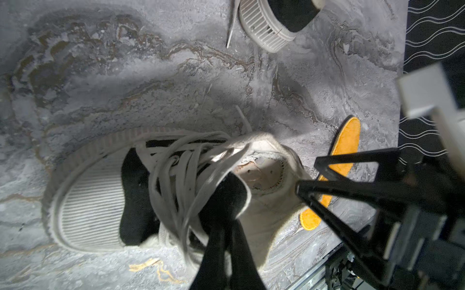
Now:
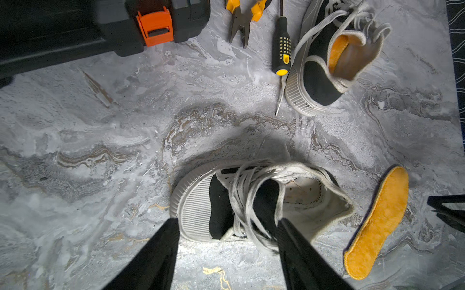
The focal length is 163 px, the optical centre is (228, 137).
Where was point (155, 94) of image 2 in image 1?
out of view
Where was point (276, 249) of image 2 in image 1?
hidden
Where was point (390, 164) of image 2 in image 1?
[346, 115]
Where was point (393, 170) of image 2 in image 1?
[349, 122]
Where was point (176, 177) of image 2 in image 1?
[56, 145]
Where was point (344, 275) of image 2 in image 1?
[299, 229]
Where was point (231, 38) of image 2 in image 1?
out of view
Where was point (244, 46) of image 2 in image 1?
out of view
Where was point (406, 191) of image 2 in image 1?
[357, 141]
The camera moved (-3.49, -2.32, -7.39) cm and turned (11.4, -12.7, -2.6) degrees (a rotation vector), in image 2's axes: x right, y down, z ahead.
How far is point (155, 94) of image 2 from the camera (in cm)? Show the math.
Match in image 1: out of view, so can't triangulate
Depth ≈ 22.6 cm
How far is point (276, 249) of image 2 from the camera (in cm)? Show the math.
Match in image 1: hidden, so can't triangulate
Depth ≈ 16.4 cm
